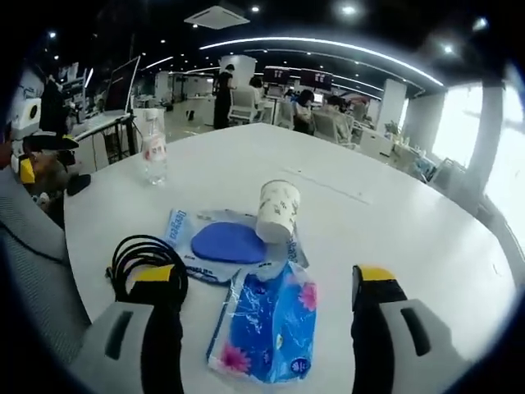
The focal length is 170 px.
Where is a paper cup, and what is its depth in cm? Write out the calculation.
Pixel: (280, 203)
Opposite edges: (273, 243), (282, 180)
Size in pixels = √((282 - 273)² + (243 - 180)²) = 64 px
Physical size ≈ 9.7 cm
Distance from the camera = focal length · physical size / size in pixels = 170 · 9.7 / 64 = 25.8 cm
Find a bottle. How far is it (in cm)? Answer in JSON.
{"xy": [153, 148], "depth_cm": 31.2}
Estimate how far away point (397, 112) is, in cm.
361.3
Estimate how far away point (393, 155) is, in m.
2.44
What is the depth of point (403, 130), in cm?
367.9
